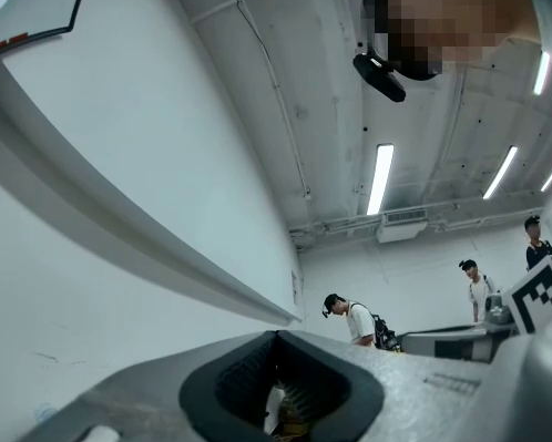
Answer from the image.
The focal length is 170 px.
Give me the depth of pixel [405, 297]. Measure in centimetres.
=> 261.1 centimetres.
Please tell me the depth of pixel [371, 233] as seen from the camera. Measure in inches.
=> 137.2 inches.
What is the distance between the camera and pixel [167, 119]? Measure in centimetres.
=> 62.5 centimetres.
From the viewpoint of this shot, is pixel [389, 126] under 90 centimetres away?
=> No.
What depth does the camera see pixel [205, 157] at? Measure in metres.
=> 0.889 metres.
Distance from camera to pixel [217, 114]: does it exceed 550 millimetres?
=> Yes.
